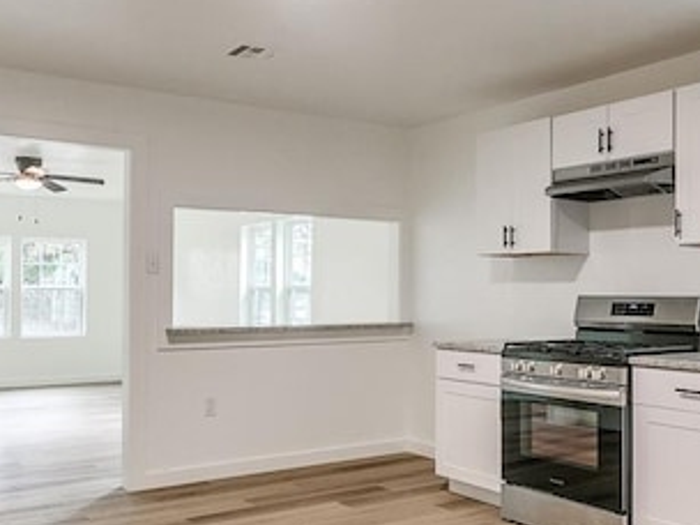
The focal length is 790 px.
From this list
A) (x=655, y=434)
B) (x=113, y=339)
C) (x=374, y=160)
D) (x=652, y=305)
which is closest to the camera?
(x=655, y=434)

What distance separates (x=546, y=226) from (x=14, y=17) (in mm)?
2930

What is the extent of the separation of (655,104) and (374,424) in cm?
298

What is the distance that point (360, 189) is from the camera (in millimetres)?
5749

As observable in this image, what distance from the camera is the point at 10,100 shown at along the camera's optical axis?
4387mm

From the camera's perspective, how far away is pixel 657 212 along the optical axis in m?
4.30

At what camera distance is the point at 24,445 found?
19.9 feet

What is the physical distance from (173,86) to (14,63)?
904mm

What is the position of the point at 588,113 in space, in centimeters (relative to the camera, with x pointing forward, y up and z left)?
(425, 79, -126)

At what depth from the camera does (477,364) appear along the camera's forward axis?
4.53 meters

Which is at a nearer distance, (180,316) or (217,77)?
(217,77)

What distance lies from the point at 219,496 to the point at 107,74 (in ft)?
8.27

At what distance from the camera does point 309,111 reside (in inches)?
214

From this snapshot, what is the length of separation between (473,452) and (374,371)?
1362mm

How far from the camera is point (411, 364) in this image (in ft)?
19.3

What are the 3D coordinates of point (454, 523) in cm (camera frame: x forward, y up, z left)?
(407, -135, -54)

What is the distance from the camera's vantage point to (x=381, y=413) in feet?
19.0

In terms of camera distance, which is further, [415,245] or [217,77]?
[415,245]

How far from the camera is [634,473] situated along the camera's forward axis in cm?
363

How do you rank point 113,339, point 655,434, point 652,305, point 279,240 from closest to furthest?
point 655,434 < point 652,305 < point 279,240 < point 113,339

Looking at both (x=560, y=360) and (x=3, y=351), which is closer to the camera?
(x=560, y=360)

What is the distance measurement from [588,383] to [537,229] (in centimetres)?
110

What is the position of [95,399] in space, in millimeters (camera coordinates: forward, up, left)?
(8736, -1536, 2853)
